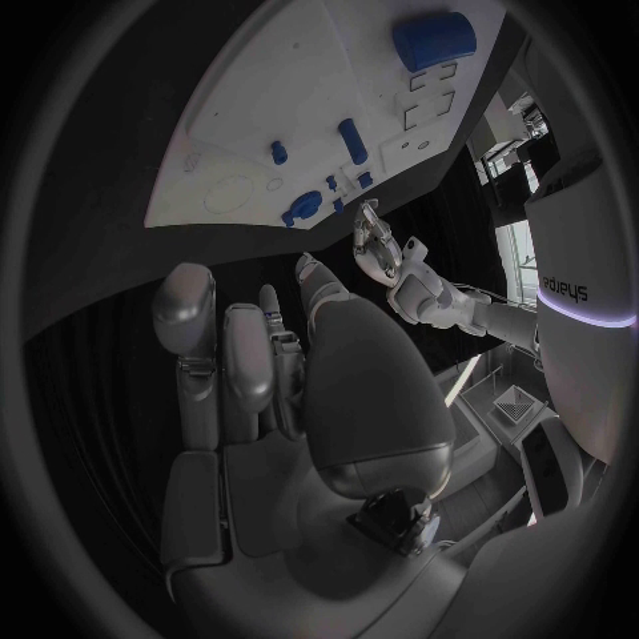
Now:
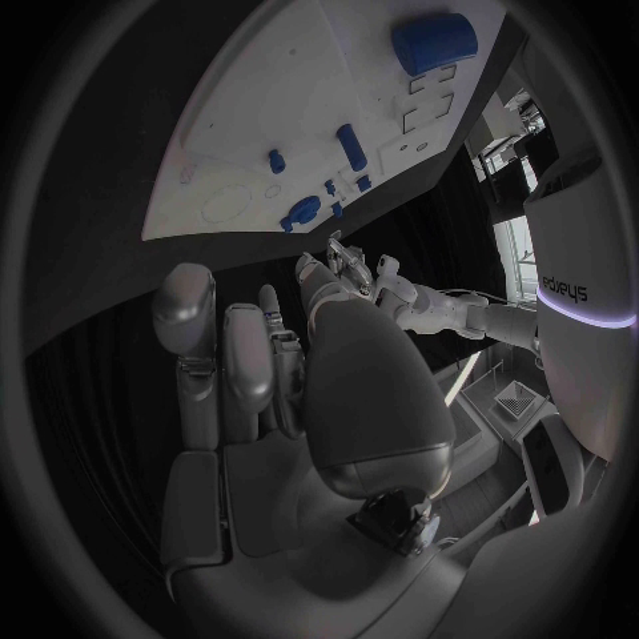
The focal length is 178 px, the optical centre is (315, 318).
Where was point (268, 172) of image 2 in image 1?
[270, 164]
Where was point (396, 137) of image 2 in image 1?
[397, 134]
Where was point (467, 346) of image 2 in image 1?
[467, 349]
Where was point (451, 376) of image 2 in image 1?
[451, 379]
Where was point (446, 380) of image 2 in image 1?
[445, 382]
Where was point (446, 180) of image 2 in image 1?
[449, 182]
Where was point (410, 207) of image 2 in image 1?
[412, 207]
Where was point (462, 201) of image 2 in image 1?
[464, 204]
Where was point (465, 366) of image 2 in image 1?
[465, 369]
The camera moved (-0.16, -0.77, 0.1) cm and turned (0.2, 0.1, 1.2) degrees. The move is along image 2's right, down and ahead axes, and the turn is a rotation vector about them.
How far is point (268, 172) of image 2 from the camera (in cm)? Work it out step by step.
Same point in image 1: (270, 164)
Lens distortion: too large to triangulate
Depth: about 15.0 cm
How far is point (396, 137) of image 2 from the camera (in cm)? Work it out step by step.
Same point in image 1: (397, 134)
Lens distortion: too large to triangulate
Depth: about 19.1 cm
